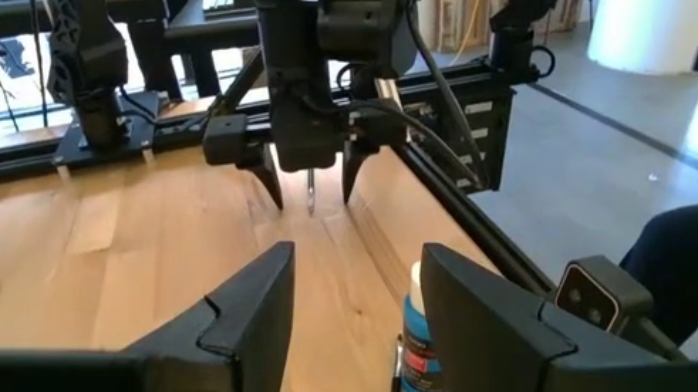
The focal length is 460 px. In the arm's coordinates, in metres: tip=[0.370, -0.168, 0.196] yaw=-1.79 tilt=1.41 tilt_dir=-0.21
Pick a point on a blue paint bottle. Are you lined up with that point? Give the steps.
Blue paint bottle: pixel (420, 347)
Where the gripper would land if lowered straight down: below the picture
Gap right in the picture: about 0.041 m
Gap up in the picture: about 0.098 m
Picture right, in the arm's axes = (cos(yaw), sin(yaw)) = (cos(-1.79), sin(-1.79)) = (-0.217, -0.976)
Picture up, in the arm's axes = (-sin(yaw), cos(yaw)) = (0.976, -0.217)
Move = gap right * picture right + gap up * picture up = 0.041 * (-0.217, -0.976) + 0.098 * (0.976, -0.217) = (0.087, -0.061) m
Target = tip + move = (0.370, -0.168) + (0.087, -0.061) = (0.457, -0.229) m
Length of the move = sqrt(0.087^2 + (-0.061)^2) = 0.106 m
Lined up (within 0.02 m)? 0.106 >= 0.02, so no
